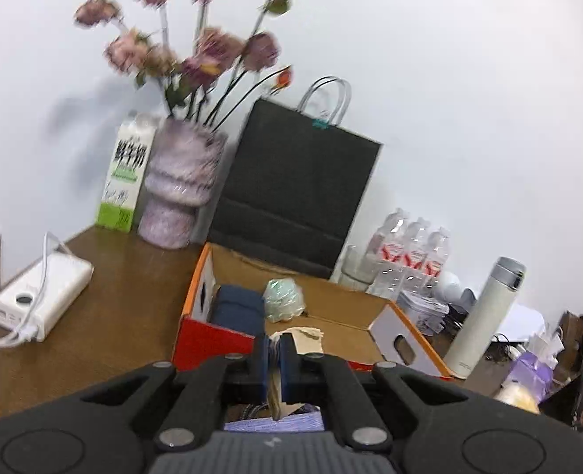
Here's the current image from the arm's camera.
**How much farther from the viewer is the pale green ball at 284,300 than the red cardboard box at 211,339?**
175mm

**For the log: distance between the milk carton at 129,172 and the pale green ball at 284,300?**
373mm

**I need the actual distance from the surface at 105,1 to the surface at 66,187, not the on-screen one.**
434mm

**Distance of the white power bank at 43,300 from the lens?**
260mm

